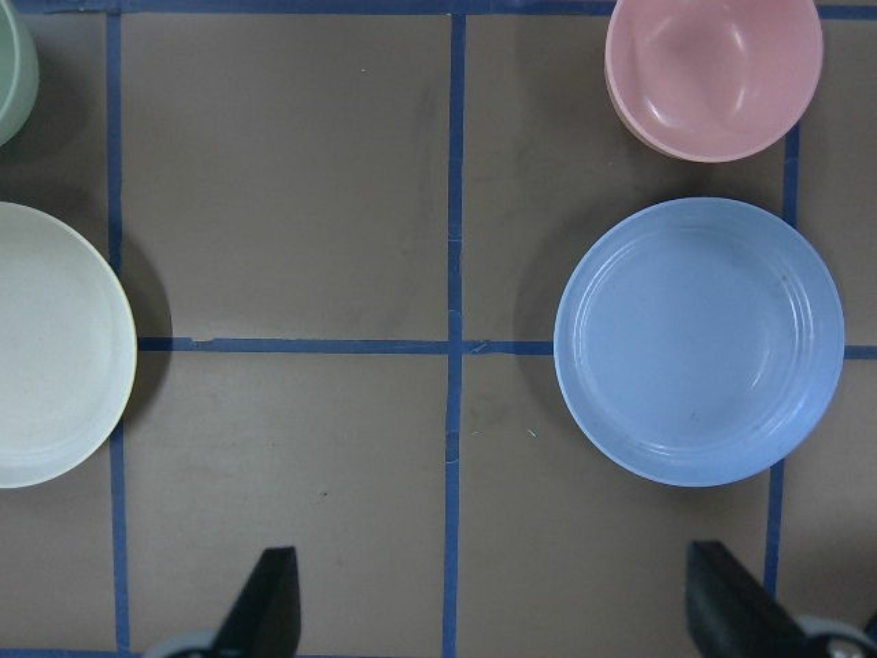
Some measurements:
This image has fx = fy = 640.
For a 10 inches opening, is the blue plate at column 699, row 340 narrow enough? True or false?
true
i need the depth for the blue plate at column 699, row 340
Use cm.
46.1 centimetres
